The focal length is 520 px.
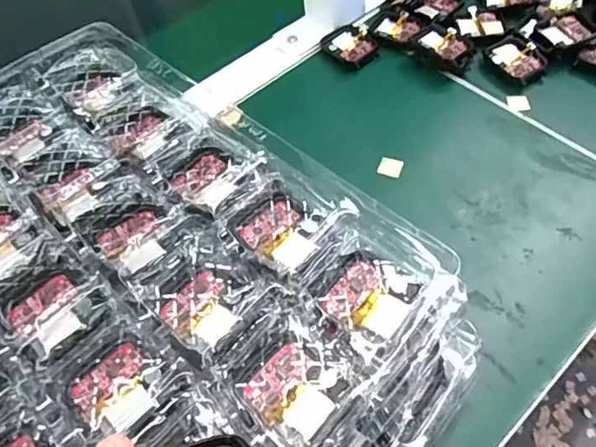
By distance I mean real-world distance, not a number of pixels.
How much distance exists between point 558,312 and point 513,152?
0.407ft

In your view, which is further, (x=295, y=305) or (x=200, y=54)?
(x=200, y=54)

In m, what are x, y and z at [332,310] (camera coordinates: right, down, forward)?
(0.015, 0.039, 0.229)

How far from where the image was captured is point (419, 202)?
355 mm

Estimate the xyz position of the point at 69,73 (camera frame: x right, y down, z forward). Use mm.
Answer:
(-140, -92, 322)

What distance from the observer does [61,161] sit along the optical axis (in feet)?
0.919

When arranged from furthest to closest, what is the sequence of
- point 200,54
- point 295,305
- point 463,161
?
1. point 200,54
2. point 463,161
3. point 295,305

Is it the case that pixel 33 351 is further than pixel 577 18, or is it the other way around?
pixel 577 18

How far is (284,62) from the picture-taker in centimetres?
44.2

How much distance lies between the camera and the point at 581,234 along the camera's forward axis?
32.6 centimetres

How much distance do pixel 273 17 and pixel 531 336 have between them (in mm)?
567

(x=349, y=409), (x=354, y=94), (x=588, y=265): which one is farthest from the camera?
(x=354, y=94)

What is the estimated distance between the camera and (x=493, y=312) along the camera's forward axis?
0.303m

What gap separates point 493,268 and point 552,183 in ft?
0.269

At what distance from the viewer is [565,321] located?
0.294 meters

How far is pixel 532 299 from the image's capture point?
30.3 centimetres

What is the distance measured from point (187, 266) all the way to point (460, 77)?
28.5 centimetres

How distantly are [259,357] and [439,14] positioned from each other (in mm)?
358

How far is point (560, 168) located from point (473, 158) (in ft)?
0.191

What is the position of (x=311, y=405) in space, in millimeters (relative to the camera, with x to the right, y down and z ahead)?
(5, 73, 207)

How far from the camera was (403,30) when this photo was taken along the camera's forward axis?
0.442 meters

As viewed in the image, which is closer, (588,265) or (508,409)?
(508,409)

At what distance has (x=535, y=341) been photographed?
29.0cm
